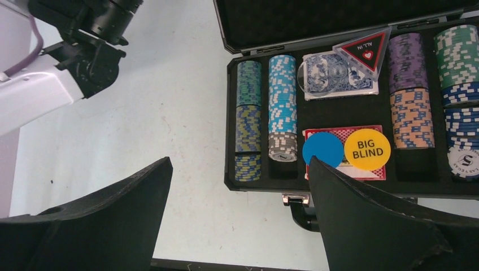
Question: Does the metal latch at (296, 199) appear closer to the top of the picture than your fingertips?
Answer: No.

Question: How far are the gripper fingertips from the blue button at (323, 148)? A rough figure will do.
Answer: 7 inches.

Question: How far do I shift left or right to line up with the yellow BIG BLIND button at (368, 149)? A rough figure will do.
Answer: 6 inches right.

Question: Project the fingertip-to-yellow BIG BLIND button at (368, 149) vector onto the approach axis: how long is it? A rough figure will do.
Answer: 3 inches.

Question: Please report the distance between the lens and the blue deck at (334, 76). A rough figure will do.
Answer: 13 inches.

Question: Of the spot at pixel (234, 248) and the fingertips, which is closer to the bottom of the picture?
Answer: The spot at pixel (234, 248).

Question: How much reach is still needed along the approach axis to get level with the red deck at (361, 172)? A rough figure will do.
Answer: 3 inches.

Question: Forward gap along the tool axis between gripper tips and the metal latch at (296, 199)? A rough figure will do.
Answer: 2 inches.

